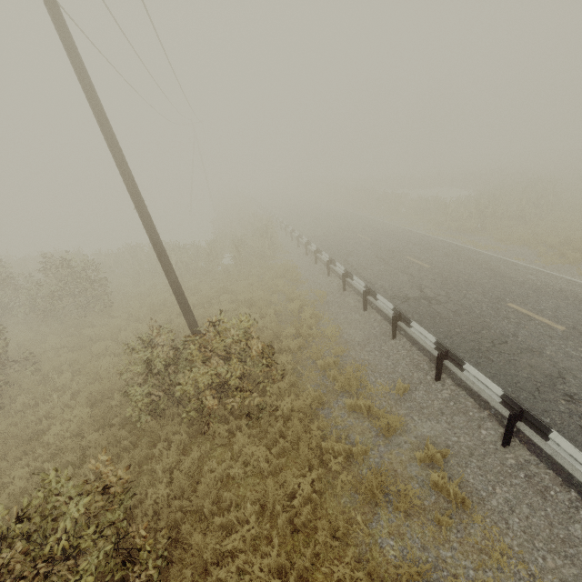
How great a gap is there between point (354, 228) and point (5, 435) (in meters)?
20.6

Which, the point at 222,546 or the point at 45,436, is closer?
the point at 222,546

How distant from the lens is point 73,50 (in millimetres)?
5695

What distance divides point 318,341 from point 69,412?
292 inches

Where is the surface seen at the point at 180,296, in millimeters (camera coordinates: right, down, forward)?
(-2999, 136, 7898)

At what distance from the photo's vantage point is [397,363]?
8.20 metres

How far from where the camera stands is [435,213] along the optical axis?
23547mm

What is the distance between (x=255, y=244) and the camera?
1895 centimetres

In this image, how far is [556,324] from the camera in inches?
332

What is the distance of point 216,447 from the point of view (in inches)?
263

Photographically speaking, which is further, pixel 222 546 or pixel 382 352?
pixel 382 352

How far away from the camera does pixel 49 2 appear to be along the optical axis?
5.39m

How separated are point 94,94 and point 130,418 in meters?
7.31

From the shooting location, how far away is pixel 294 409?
23.6 ft

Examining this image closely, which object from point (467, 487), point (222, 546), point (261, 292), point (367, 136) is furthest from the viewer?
point (367, 136)

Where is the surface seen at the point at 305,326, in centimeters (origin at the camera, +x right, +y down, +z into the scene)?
(48, 123, 993)

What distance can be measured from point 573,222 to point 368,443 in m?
19.4

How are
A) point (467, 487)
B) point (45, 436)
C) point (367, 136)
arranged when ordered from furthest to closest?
1. point (367, 136)
2. point (45, 436)
3. point (467, 487)

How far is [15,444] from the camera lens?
278 inches

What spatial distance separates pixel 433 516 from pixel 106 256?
21.5 meters

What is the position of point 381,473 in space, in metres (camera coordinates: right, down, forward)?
(1.71, 3.45, 5.50)

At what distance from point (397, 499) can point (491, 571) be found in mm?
1400

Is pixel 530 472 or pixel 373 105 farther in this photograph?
pixel 373 105
